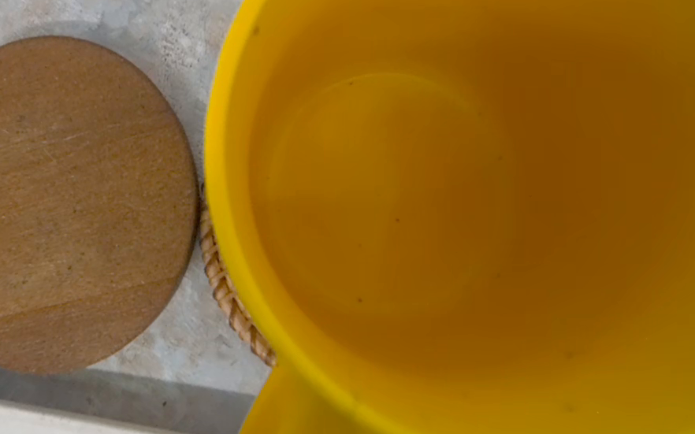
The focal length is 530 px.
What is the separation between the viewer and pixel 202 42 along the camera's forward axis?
177mm

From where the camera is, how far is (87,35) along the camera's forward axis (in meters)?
0.172

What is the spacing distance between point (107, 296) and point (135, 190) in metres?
0.034

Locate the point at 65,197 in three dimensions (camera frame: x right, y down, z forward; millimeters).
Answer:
(-92, -6, 158)

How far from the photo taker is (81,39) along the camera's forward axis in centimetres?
16.0

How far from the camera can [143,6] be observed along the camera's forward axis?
0.573 ft

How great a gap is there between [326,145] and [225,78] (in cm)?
8.9

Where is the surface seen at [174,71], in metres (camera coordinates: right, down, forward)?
(-0.059, -0.048, 0.175)

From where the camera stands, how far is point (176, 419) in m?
0.172

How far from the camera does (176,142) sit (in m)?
0.163

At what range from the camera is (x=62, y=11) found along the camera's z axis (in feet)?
0.560

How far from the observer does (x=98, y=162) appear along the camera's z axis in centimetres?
16.0

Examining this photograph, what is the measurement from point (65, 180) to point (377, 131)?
0.326 ft

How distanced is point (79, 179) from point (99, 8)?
6.1 centimetres

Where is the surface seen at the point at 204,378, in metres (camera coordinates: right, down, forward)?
(-0.047, 0.051, 0.173)

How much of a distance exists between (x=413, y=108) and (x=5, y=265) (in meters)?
0.137

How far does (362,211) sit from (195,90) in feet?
0.222

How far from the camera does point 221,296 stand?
17.0 centimetres
